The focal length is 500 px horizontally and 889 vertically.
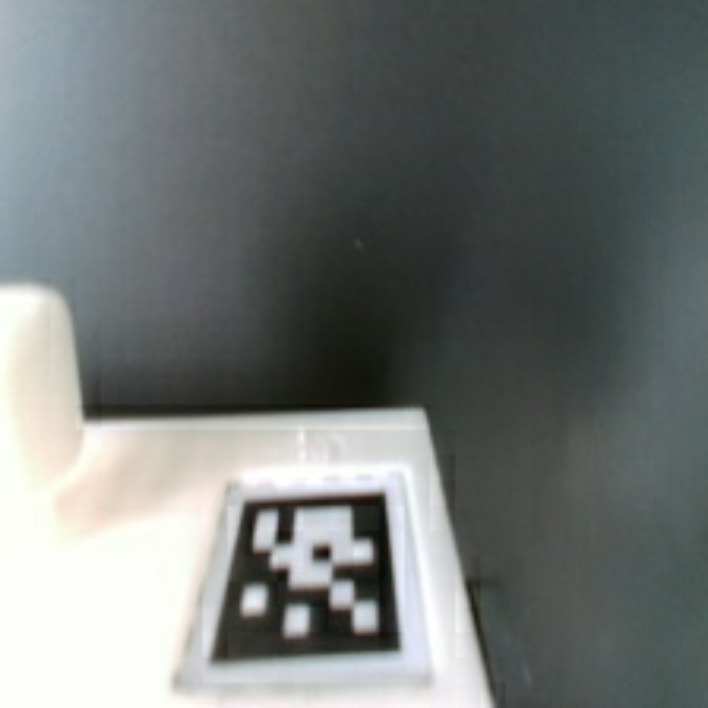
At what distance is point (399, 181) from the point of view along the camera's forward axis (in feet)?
0.317

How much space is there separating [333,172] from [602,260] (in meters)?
0.054

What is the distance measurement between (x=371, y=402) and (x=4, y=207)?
75mm

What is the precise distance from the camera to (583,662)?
115 millimetres

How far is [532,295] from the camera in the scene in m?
0.101

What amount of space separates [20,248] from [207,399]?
39 millimetres

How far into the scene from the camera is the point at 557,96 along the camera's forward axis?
0.310ft

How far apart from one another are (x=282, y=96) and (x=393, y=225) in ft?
0.083

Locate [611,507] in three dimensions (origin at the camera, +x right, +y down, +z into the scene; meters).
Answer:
(0.055, 0.019, 0.109)

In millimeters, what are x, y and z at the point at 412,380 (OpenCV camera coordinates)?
(11, 4, 104)

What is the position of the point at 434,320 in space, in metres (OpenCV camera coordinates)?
(0.015, -0.003, 0.101)

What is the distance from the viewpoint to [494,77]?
0.094m

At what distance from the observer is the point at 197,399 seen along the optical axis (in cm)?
10.4

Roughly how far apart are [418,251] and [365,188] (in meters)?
0.013

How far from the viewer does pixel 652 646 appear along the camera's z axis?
0.377 ft

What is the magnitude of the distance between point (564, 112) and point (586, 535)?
52 mm

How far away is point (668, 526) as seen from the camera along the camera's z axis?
110 mm

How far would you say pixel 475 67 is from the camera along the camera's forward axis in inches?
3.67
